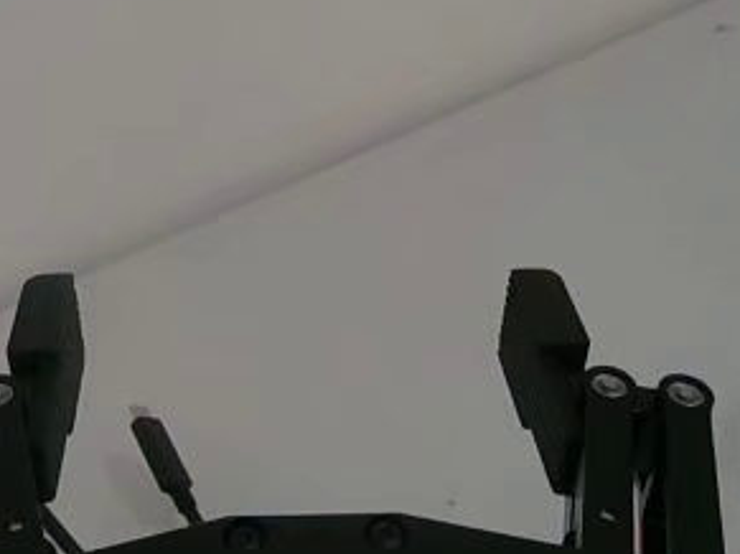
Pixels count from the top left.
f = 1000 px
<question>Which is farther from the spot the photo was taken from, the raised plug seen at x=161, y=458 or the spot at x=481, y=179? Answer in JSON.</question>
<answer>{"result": "spot at x=481, y=179"}</answer>
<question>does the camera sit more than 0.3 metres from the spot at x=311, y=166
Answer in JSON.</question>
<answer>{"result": true}</answer>
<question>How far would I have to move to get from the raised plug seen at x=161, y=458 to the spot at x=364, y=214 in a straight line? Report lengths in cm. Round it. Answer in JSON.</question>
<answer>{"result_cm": 17}</answer>
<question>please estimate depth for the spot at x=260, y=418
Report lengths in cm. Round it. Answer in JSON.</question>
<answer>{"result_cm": 41}</answer>
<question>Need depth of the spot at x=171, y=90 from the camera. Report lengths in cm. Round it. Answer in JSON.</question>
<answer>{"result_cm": 48}</answer>
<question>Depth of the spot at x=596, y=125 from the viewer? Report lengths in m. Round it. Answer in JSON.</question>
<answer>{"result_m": 0.52}</answer>
